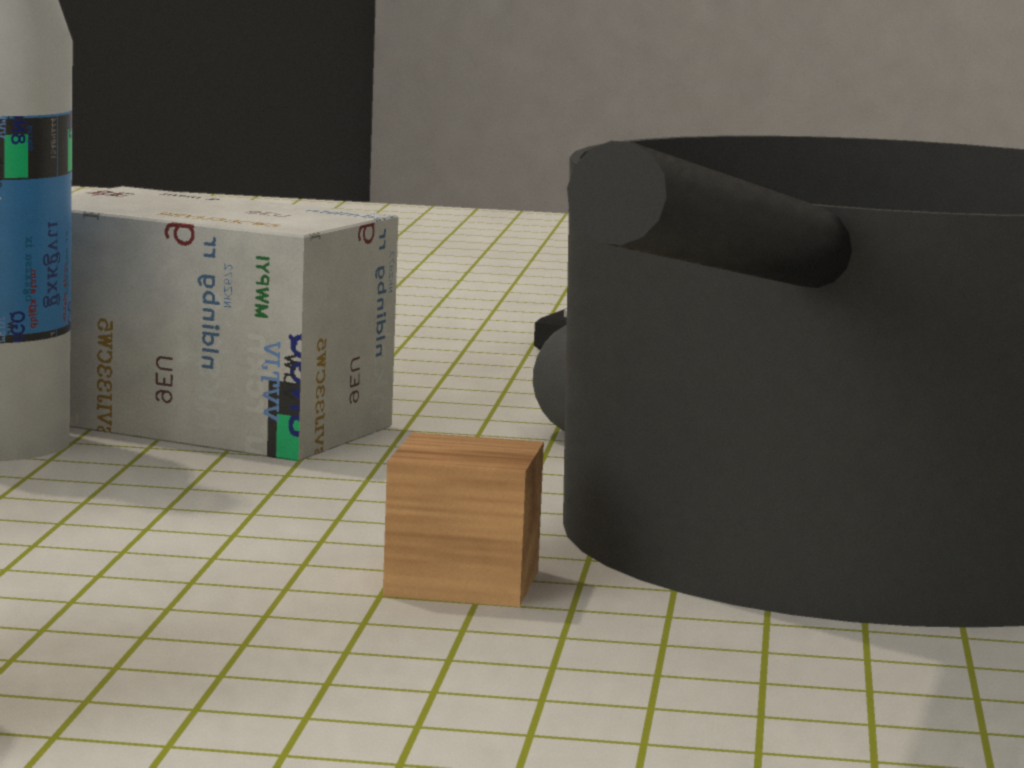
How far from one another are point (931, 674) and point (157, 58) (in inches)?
140.11

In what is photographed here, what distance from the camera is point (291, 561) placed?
75.2 cm

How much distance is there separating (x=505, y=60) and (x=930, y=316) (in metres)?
3.62

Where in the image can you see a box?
[231,321]

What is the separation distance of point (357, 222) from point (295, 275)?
43 mm

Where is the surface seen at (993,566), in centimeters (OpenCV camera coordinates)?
(13.3, 5.0, 71.0)

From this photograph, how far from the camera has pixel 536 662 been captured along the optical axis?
26.20 inches

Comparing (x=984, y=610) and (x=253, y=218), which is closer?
(x=984, y=610)

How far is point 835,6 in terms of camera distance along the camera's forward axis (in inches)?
150.35

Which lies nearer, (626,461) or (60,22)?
(626,461)

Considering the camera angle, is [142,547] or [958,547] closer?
[958,547]

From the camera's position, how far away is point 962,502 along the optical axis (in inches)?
27.74

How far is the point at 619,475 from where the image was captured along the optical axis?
0.75m

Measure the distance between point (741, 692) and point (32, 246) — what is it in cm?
32.2

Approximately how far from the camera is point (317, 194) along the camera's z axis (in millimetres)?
4424

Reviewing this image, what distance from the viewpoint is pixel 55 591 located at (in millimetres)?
711

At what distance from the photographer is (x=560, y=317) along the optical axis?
1.10 meters

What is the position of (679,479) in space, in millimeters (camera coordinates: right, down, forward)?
(47, 27, 730)
